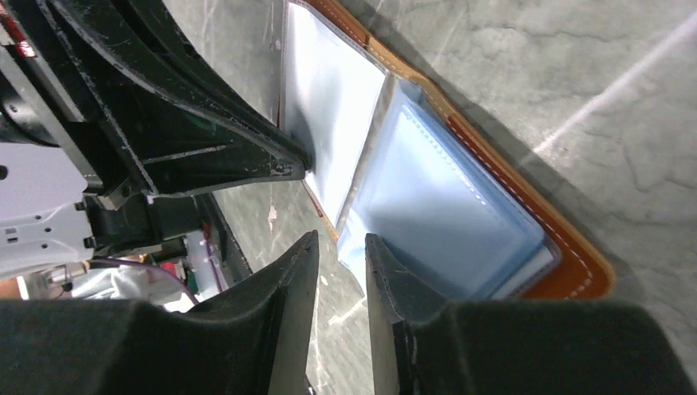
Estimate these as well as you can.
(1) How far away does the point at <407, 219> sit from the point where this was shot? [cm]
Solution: 12.6 cm
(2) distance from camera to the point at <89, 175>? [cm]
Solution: 17.2 cm
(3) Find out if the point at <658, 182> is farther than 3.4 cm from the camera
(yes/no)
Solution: yes
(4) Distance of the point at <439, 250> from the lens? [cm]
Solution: 11.6 cm
